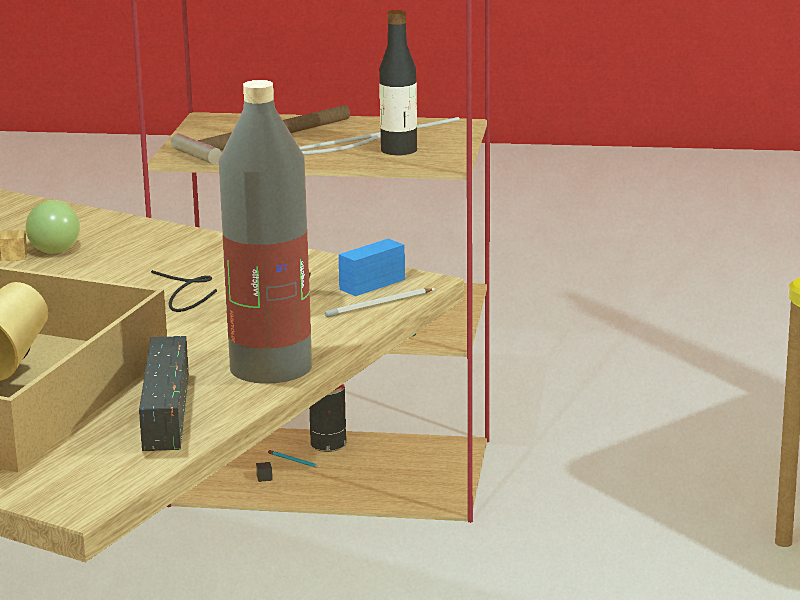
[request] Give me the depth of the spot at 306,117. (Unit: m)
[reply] Around 3.21 metres.
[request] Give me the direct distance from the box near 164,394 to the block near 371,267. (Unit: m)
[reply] Around 0.43 metres.
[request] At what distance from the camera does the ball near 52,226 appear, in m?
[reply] Around 2.31 metres.
